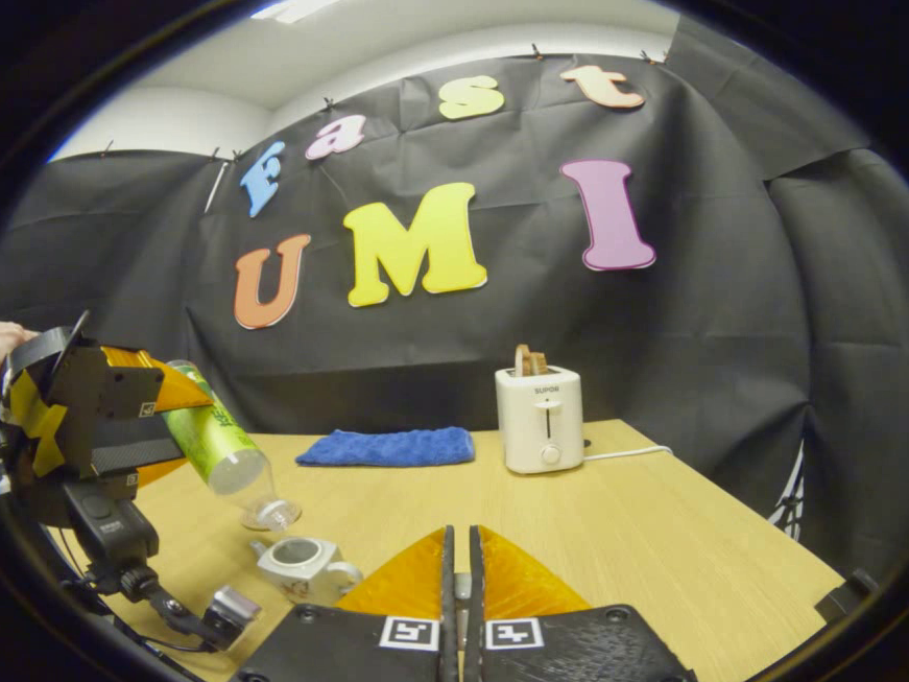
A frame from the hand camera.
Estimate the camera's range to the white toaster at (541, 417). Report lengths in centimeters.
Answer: 47.4 centimeters
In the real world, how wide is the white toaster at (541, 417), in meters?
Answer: 0.126 meters
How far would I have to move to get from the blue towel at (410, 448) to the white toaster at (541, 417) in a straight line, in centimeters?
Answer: 28.5 centimeters
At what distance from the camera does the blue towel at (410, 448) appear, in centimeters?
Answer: 63.3 centimeters
